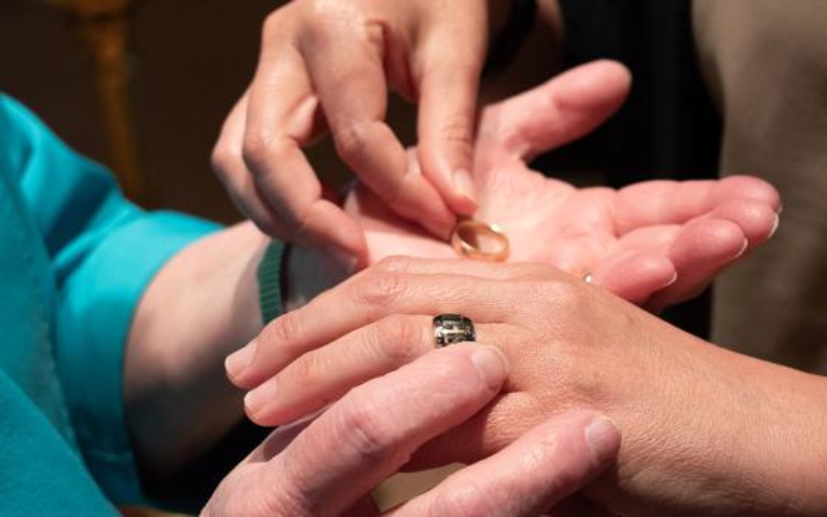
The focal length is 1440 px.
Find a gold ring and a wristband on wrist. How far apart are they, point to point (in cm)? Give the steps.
Gold ring: at (479, 241), depth ≈ 50.5 cm
Wristband on wrist: at (272, 281), depth ≈ 52.5 cm
Offset across the image ≈ 7.6 cm
Depth offset = 52.5 − 50.5 = 2.0 cm
Total distance = √(offset across the image² + depth offset²) = √(7.6² + 2.0²) = 7.9 cm
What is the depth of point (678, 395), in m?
0.415
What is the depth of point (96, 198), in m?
0.568
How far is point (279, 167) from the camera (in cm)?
47.6
